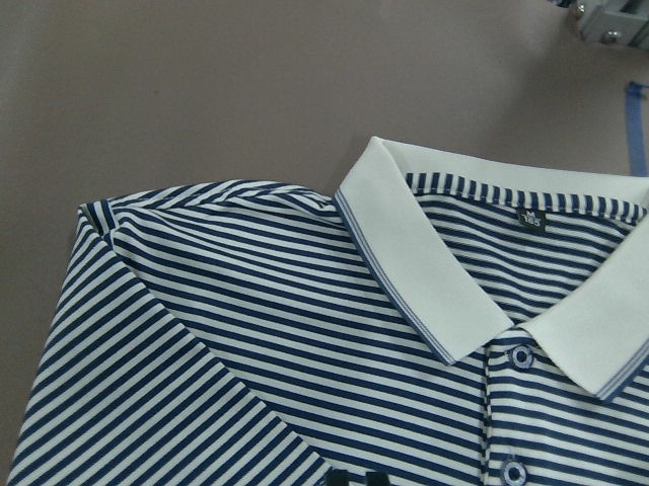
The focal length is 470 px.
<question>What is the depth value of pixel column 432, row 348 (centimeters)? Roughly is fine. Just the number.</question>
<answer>21</answer>
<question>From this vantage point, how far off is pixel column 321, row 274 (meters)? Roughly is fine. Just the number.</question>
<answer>0.23</answer>
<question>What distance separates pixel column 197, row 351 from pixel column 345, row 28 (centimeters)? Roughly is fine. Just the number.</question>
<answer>22</answer>
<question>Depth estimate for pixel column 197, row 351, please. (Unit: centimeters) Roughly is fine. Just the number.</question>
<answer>21</answer>
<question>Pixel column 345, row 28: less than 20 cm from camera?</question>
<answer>no</answer>
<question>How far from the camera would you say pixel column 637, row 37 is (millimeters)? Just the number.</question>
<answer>296</answer>
